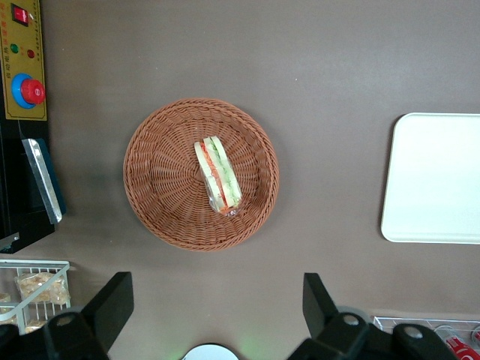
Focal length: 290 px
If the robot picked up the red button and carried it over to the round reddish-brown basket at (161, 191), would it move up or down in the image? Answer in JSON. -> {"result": "down"}
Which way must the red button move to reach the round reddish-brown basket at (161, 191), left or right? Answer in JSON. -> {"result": "right"}
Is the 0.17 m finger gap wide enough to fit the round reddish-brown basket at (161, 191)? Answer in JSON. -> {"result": false}
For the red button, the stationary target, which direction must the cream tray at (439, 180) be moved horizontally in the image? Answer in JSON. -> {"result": "left"}
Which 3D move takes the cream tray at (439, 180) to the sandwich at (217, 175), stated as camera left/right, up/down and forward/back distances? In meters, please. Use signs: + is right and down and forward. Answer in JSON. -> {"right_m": -0.440, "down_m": -0.007, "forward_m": -0.082}
